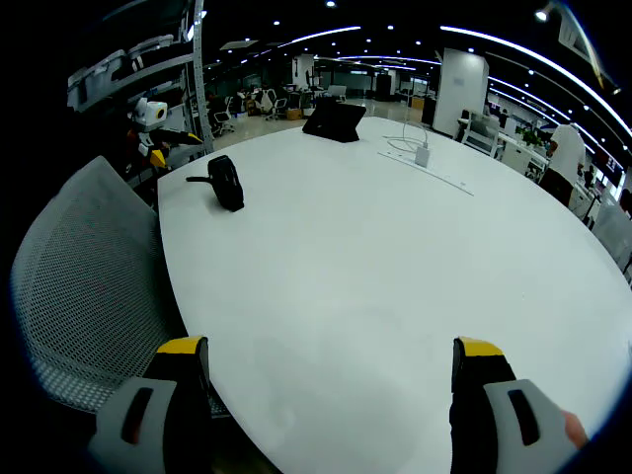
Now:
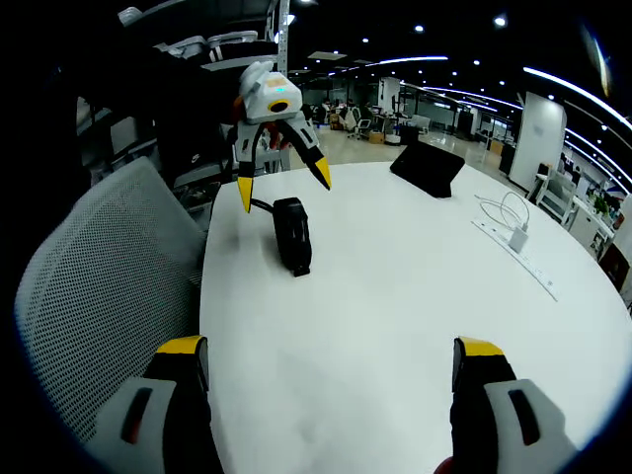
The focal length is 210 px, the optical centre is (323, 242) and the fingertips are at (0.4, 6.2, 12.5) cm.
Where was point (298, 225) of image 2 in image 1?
[229, 171]
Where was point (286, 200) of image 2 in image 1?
[217, 158]
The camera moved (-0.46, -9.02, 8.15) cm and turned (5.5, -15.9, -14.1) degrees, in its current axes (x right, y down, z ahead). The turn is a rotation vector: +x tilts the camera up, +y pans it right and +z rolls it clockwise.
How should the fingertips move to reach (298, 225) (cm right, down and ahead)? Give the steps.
In image 1: (229, 171)
Lens distortion: too large to triangulate
Estimated depth ≈ 27.6 cm
Right of the camera = (x - centre x) · depth / focal length = (298 - 323) · 27.6 / 210 = -3.3 cm
Down from the camera = (y - centre y) · depth / focal length = (225 - 242) · 27.6 / 210 = -2.2 cm
Offset = (right, down, depth) - fingertips = (-3.3, -2.2, 27.6) - (0.4, 6.2, 12.5) = (-3.7, -8.4, 15.1) cm
Between the fingers? no
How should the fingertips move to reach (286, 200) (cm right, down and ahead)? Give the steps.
In image 1: (217, 158)
Lens distortion: too large to triangulate
Estimated depth ≈ 29.7 cm
Right of the camera ≈ -5.4 cm
Down from the camera ≈ -6.0 cm
Offset = (right, down, depth) - fingertips = (-5.4, -6.0, 29.7) - (0.4, 6.2, 12.5) = (-5.8, -12.2, 17.2) cm
Between the fingers? no
